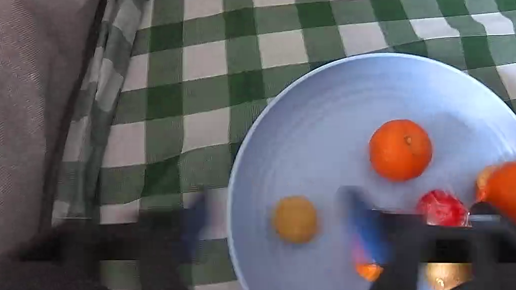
Q: width of the small golden-brown fruit? Give it in millimeters.
A: around 26 millimeters
Q: From the grey covered armrest @ [2, 10], how far is the light blue plate @ [322, 115]? Give it in millimeters.
A: around 205 millimeters
